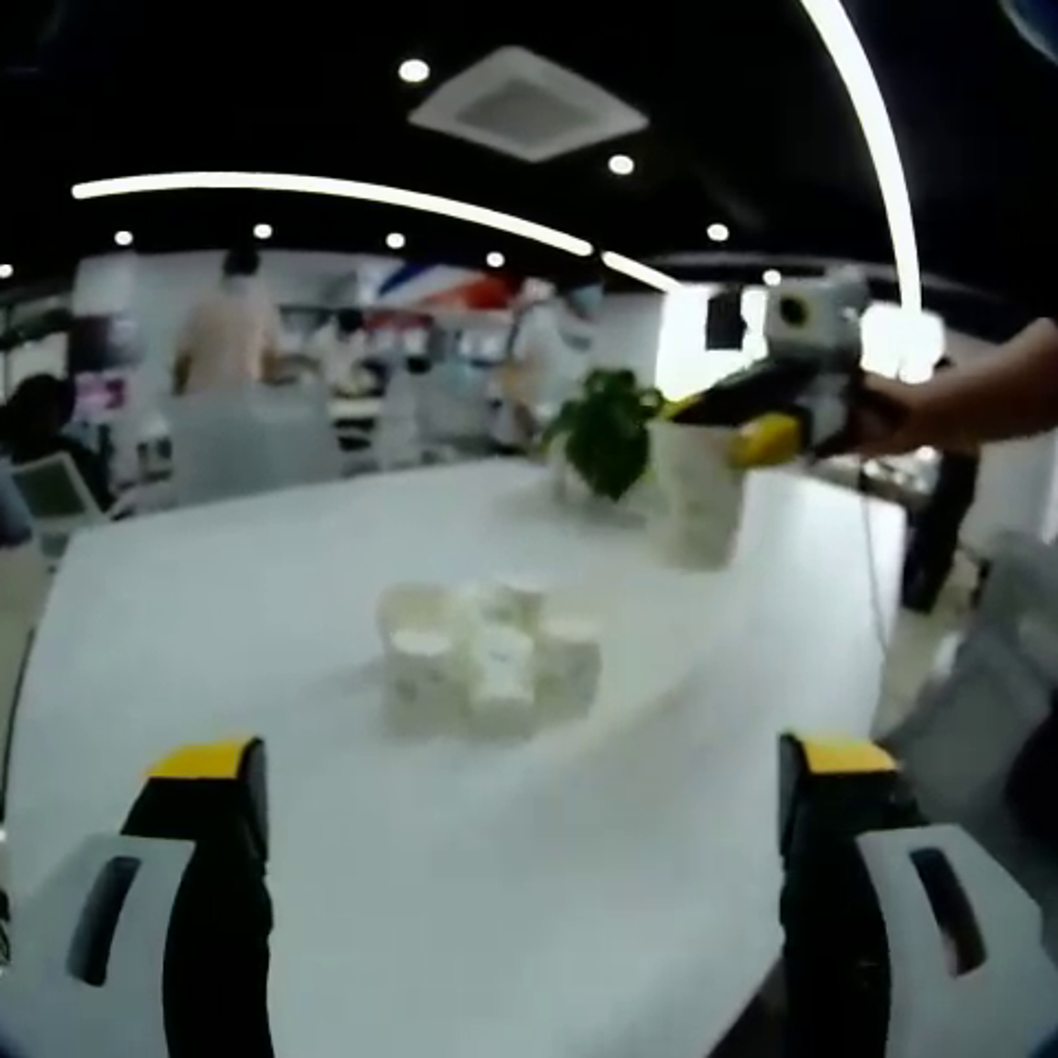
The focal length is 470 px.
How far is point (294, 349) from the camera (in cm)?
430.4
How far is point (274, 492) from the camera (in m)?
1.038
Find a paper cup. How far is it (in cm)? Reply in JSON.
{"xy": [695, 519], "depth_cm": 25.8}
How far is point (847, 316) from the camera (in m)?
0.241
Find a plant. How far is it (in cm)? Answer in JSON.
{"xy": [602, 424], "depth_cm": 85.4}
